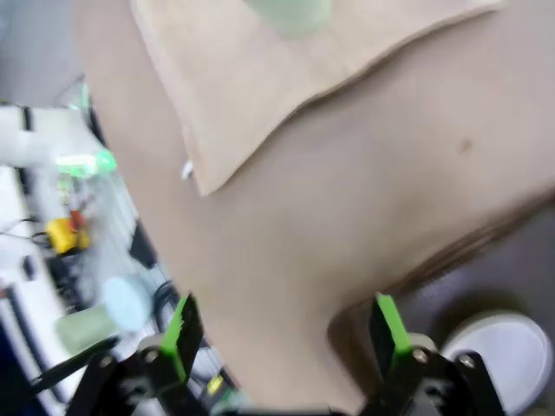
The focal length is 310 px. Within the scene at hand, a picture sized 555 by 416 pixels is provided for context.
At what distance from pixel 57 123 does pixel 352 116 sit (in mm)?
534

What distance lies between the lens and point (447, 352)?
0.21 meters

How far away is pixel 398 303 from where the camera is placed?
0.28 metres

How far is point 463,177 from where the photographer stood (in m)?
0.24

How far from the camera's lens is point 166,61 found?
1.050 ft

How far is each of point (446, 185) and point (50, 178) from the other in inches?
27.36

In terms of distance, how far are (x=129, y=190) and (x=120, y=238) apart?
267 mm

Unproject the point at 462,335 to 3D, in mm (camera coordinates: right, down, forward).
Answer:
(148, 95, 210)

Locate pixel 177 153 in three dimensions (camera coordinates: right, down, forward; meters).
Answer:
(-0.116, -0.073, 0.344)

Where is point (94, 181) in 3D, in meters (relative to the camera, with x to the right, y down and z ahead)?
(-0.391, -0.076, 0.588)

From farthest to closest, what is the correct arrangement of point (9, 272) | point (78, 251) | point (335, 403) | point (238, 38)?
point (9, 272)
point (78, 251)
point (335, 403)
point (238, 38)

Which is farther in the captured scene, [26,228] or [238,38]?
[26,228]

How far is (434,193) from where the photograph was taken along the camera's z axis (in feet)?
0.84

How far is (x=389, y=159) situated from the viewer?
0.27 metres

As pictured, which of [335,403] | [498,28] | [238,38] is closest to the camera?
[498,28]

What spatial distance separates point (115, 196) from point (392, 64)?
55.7 cm

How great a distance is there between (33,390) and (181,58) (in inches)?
21.68

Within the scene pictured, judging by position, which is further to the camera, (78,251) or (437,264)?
(78,251)

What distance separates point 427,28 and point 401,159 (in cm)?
12.2

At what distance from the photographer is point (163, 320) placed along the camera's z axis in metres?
0.58

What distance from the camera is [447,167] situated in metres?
0.25

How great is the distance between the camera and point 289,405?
343 mm
